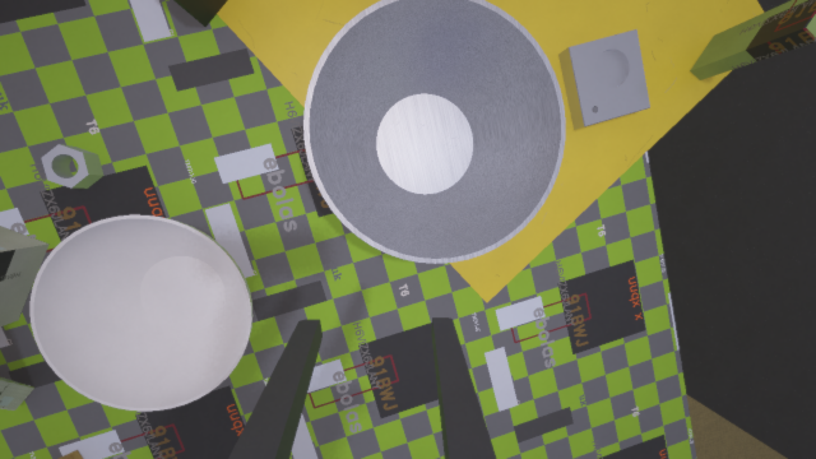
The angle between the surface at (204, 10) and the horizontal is 90 deg.
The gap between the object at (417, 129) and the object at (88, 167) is 159 millimetres.
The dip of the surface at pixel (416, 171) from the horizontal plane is 0 deg.
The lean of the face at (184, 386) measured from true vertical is 27 deg.
